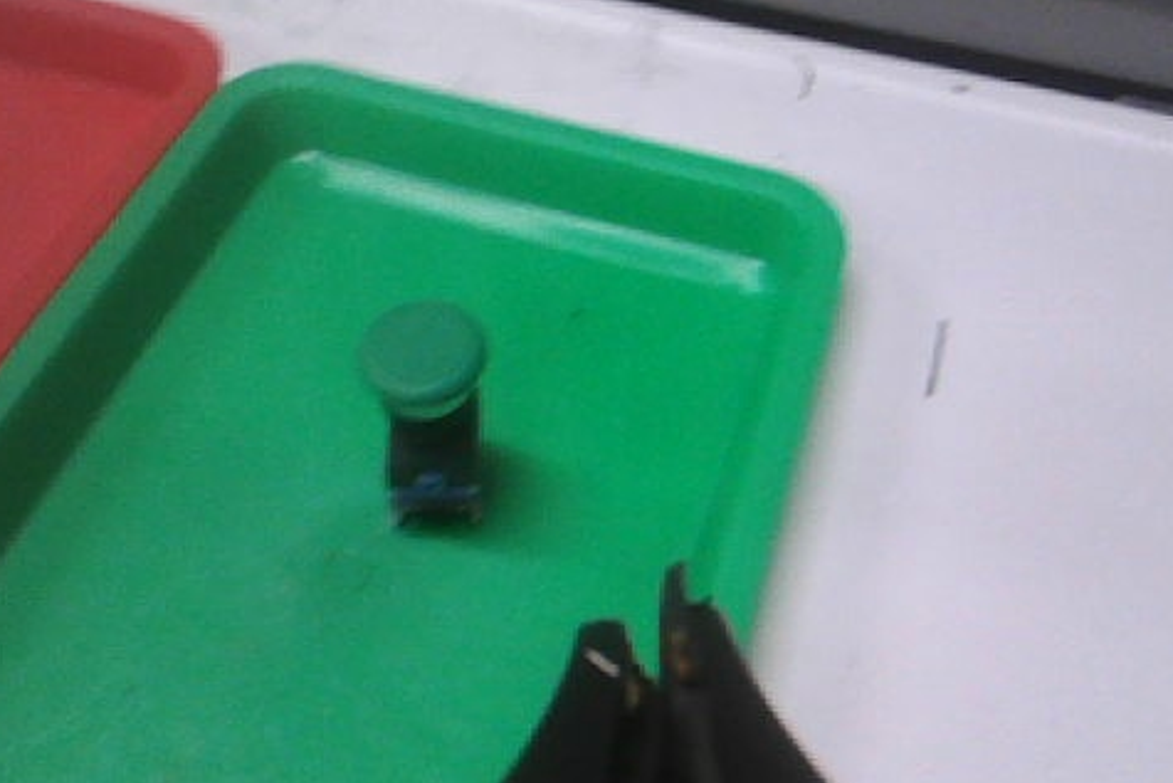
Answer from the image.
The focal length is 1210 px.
- required jaw opening for the green button seen at (423, 351): 35 mm
- distance from the green button seen at (423, 351) to the green tray seen at (181, 710): 129 mm
- the green tray seen at (181, 710) observed depth: 363 mm
